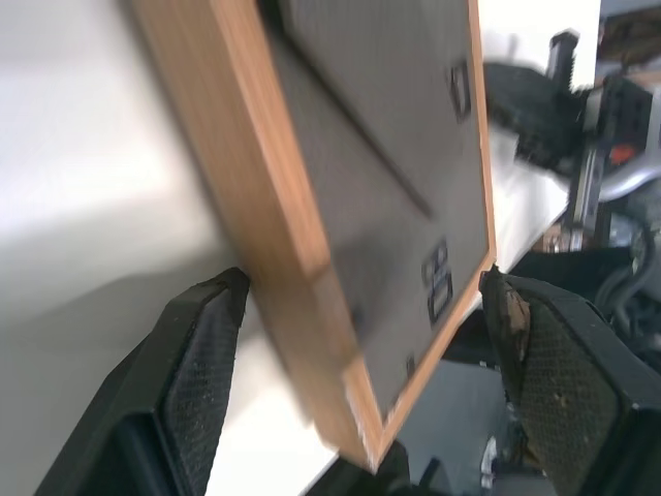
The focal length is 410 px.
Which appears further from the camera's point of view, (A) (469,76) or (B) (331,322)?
(A) (469,76)

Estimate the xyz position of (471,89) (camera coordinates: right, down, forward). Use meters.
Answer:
(0.050, -0.057, 0.144)

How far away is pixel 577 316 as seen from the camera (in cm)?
7.1

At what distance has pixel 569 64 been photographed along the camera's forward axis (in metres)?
0.23

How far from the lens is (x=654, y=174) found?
0.686 ft

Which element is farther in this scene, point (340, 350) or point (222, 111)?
point (340, 350)

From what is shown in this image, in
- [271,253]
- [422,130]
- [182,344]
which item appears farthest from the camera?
[422,130]

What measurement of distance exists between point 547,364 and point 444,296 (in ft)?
0.23

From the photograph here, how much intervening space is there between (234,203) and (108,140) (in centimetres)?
2.7

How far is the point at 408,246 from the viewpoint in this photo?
0.392ft

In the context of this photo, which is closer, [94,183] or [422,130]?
[94,183]

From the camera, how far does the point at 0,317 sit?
68 millimetres

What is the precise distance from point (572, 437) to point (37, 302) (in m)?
0.10

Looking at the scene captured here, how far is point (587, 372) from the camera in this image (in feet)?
0.21

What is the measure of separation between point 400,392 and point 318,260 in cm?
6.0

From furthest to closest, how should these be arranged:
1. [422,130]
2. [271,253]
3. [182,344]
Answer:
[422,130], [271,253], [182,344]

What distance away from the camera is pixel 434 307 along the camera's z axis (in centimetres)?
13.8

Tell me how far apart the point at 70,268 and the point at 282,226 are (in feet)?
0.13

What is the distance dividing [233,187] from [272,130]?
17mm

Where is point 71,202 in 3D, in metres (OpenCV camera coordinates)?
(-0.048, -0.009, 0.075)

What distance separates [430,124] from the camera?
12.1 centimetres

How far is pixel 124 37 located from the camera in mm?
77

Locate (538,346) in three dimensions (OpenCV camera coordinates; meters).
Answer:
(0.040, 0.019, 0.078)
